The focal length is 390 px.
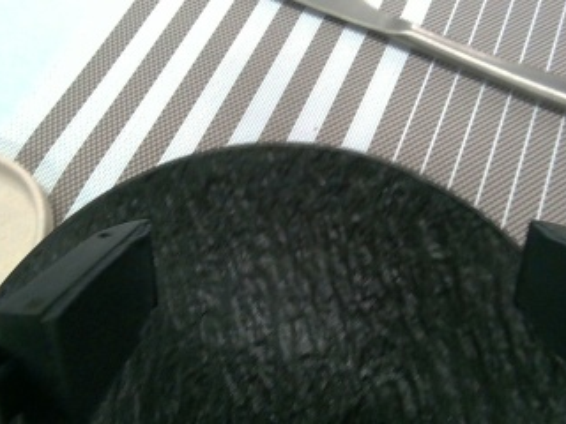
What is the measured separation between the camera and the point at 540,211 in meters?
0.154

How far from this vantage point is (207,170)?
0.138 meters

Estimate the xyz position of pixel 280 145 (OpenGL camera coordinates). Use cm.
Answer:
(-0.1, 2.4, -14.0)

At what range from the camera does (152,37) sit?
0.185 m

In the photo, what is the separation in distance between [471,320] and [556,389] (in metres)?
0.031

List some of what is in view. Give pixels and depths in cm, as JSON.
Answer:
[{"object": "knife", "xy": [490, 62], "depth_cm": 17.1}]

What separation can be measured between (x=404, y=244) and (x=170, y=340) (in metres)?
0.086

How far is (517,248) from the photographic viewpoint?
12.6 centimetres

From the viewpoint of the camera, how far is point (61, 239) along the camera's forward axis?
0.429ft

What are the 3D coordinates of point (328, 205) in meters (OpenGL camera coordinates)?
(0.016, 0.002, -0.137)

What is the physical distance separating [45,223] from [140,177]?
0.156 ft

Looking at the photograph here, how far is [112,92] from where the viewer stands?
0.176 meters

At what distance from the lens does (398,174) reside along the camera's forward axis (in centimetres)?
13.6

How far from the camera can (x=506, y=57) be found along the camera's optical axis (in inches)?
7.03

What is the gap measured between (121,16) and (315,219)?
0.144 metres

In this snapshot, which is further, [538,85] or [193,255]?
[538,85]

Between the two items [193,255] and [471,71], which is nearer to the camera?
[193,255]
